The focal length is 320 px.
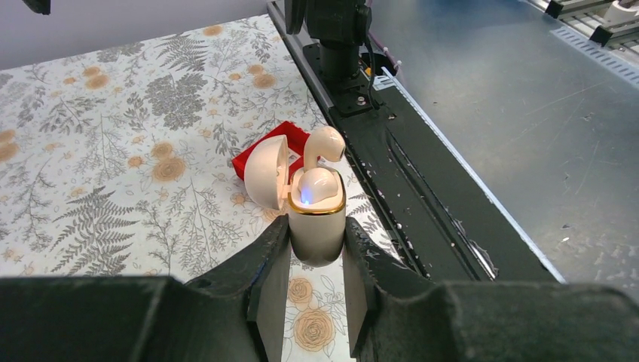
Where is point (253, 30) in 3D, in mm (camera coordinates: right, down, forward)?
(-138, -313, 657)

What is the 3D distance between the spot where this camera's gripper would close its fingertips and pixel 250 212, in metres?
0.265

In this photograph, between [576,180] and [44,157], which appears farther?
[44,157]

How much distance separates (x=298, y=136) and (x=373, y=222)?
15.6 centimetres

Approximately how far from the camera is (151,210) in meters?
0.407

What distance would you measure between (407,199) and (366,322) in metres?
0.342

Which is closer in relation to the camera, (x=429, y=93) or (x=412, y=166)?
(x=412, y=166)

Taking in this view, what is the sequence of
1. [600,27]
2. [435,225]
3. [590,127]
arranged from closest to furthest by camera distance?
[435,225], [590,127], [600,27]

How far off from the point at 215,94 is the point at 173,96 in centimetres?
7.2

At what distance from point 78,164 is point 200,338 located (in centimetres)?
52.7

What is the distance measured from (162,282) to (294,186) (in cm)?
8.7

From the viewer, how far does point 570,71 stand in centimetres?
53.4

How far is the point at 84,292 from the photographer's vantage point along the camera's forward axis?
3.3cm

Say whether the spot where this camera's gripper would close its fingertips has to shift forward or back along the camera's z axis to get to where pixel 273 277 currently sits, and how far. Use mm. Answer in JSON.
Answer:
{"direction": "back", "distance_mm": 54}

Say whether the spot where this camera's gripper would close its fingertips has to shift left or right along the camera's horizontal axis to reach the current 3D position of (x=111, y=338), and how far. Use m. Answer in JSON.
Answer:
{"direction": "left", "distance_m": 0.018}

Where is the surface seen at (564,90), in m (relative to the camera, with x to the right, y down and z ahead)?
(0.384, -0.147, 0.505)

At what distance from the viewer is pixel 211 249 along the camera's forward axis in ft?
1.219

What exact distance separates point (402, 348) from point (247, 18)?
75.9 centimetres

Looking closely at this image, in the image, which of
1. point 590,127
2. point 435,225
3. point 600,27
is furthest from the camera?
point 600,27

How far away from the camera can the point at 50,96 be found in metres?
0.556

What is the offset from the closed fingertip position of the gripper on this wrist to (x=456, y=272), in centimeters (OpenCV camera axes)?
(14.6, 7.5, 19.4)

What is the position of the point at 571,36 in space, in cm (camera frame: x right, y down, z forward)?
(46.6, -27.5, 59.5)

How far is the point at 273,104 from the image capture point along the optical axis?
0.519 meters

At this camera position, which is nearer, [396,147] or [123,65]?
[396,147]

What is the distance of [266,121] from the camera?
0.495 metres

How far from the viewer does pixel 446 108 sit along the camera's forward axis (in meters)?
0.492

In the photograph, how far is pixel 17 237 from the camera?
0.391 m
